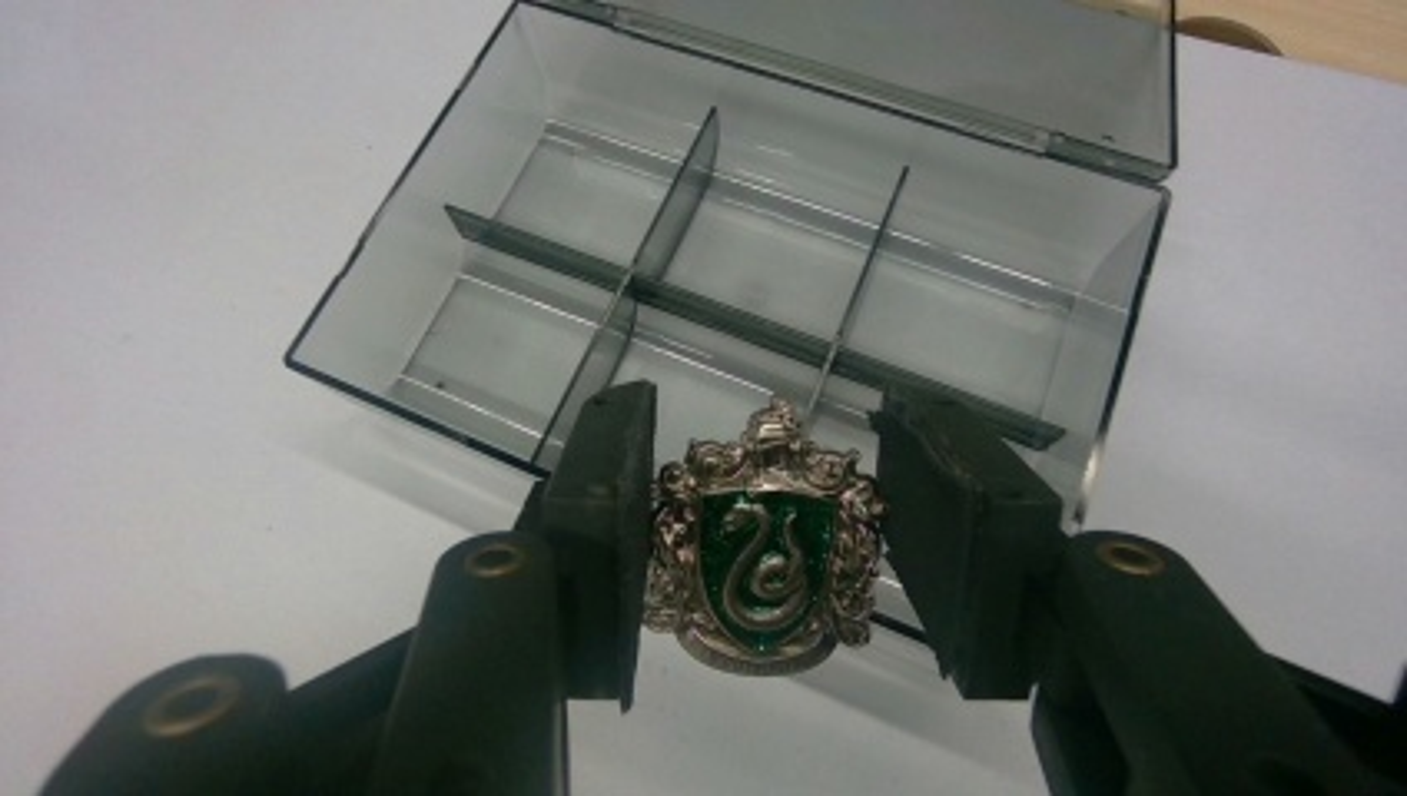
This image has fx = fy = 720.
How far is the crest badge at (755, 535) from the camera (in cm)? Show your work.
Actual size ≈ 2.8 cm
Edge pixels: (654, 526), (882, 548)
Size in pixels = √((882 − 654)² + (548 − 526)²) = 229 px
Depth = focal length × actual size / size in pixels = 720 × 2.8 / 229 = 8.8 cm
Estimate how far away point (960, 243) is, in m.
0.216
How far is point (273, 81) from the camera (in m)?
0.260
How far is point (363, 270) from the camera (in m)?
0.184
